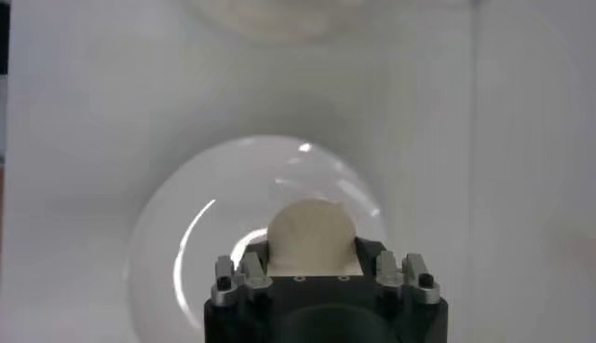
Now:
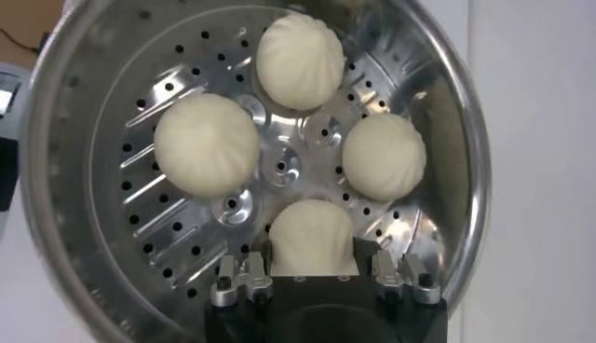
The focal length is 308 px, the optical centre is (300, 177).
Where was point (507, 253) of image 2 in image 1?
[520, 30]
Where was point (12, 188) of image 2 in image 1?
[5, 52]
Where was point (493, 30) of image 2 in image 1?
out of view
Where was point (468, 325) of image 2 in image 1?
[482, 96]
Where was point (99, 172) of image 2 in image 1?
out of view
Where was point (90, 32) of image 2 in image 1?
out of view
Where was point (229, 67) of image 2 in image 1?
out of view
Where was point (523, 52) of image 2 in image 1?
out of view
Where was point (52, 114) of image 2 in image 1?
out of view
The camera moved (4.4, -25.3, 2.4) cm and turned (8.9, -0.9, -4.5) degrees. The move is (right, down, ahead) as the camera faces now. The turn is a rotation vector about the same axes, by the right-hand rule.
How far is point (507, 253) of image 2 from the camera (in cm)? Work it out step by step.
In image 1: (520, 30)
Lens distortion: small
Corrected for the turn = (520, 30) rotated by (-8.9, 0.9, 4.5) degrees = (524, 100)
Disparity in y = 100 - 253 = -153 px
Pixels from centre = 100 - 177 = -77 px
Depth = (focal length · move down - pixels from centre · move ahead) / disparity = (308 · (-25.3) - (-77) · 2.4) / (-153) = (-7792.4 - (-184.8)) / (-153) = -7607.6 / (-153) = 49.7 cm
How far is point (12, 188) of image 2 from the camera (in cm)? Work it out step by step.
In image 1: (5, 52)
Lens distortion: small
Corrected for the turn = (5, 52) rotated by (-8.9, 0.9, 4.5) degrees = (37, 85)
Disparity in y = 85 - 188 = -103 px
Pixels from centre = 85 - 177 = -92 px
Depth = (focal length · move down - pixels from centre · move ahead) / disparity = (308 · (-25.3) - (-92) · 2.4) / (-103) = (-7792.4 - (-220.8)) / (-103) = -7571.6 / (-103) = 73.5 cm
